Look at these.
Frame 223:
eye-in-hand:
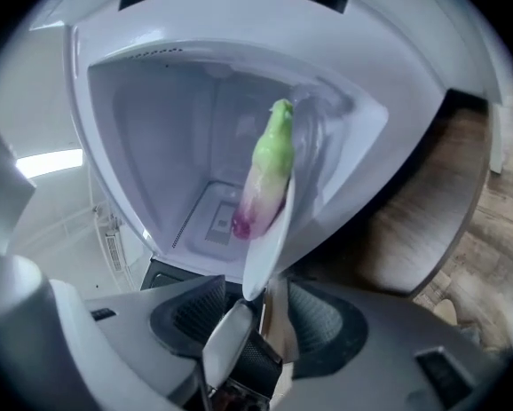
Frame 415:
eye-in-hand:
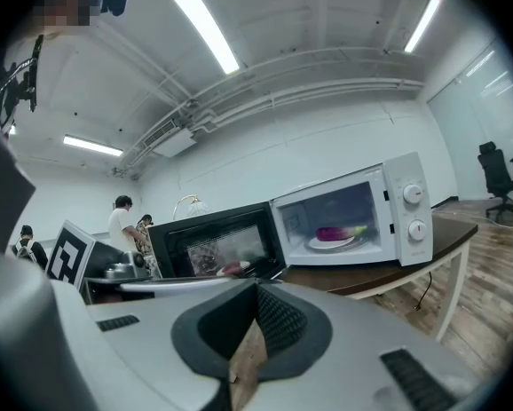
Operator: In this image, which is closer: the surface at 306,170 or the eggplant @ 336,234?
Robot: eggplant @ 336,234
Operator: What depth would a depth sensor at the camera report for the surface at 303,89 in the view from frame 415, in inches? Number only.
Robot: 71.2
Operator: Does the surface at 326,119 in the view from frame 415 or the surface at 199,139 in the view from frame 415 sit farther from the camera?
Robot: surface at 199,139 in the view from frame 415
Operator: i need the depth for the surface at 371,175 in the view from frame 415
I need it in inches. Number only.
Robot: 9.7
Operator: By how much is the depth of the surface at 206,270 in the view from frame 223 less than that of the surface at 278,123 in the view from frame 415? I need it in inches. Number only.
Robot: 87.0
